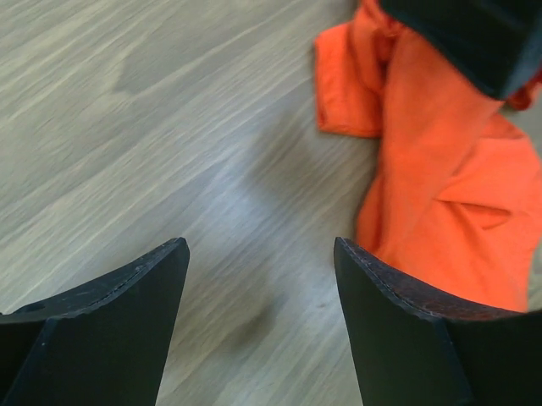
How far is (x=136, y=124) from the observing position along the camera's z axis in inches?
7.30

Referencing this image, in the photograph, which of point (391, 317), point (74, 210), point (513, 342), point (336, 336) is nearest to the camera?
point (513, 342)

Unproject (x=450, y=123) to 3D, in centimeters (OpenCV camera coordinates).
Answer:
(10.4, -4.9, 19.2)

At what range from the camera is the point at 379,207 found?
0.194 m

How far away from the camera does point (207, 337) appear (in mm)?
175

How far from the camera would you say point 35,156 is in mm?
169

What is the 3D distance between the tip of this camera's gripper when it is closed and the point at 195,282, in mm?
52

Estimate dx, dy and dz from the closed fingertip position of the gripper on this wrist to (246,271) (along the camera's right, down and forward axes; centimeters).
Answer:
(-0.9, 1.9, 3.7)

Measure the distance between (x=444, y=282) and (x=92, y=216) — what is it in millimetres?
206

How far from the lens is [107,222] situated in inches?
6.79

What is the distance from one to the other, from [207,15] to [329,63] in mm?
83

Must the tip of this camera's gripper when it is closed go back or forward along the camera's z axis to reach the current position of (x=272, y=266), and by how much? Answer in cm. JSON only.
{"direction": "forward", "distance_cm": 4.1}

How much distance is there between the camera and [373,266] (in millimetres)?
105

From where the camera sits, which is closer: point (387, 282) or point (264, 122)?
point (387, 282)

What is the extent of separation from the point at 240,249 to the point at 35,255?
0.102m

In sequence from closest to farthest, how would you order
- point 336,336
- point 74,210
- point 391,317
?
point 391,317
point 74,210
point 336,336

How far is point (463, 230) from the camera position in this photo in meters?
0.210

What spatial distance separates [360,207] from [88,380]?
17.4 centimetres

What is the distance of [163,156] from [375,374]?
0.493ft

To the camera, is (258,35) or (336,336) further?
(258,35)

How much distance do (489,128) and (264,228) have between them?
0.569 ft

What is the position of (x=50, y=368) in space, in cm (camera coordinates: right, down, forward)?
(-4.1, 3.0, 6.1)

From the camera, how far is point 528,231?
229 millimetres

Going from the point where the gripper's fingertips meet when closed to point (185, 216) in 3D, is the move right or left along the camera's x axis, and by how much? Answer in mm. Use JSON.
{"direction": "left", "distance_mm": 43}

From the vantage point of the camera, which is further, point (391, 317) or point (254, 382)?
point (254, 382)

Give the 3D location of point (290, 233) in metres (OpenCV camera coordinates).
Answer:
(0.010, 0.015, 0.197)

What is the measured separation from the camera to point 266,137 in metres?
0.204
